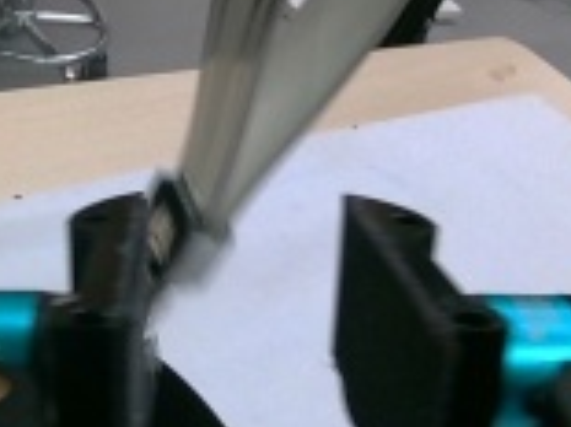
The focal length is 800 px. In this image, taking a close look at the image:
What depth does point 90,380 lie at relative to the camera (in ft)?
0.238

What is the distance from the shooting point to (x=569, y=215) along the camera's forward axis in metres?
0.460

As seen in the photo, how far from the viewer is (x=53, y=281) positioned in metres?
0.266

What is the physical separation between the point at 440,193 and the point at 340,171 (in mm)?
57

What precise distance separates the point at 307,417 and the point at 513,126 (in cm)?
30.4

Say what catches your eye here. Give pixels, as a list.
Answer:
- hanging metal utensil (307, 9)

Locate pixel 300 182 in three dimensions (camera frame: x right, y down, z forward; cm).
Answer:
(0.5, -1.4, 37.5)

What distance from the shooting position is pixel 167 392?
0.223 meters

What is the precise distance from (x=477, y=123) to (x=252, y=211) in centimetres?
20.9

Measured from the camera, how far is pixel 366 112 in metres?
0.486

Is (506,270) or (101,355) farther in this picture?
(506,270)

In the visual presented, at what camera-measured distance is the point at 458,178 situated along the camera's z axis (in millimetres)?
439

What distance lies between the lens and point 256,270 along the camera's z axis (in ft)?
1.035

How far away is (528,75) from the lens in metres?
0.646

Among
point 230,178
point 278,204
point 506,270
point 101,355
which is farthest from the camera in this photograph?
point 506,270

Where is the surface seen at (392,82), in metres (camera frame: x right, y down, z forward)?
(0.067, -0.085, 0.537)

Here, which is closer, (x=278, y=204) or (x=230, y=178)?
(x=230, y=178)

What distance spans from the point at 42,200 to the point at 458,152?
0.253 meters
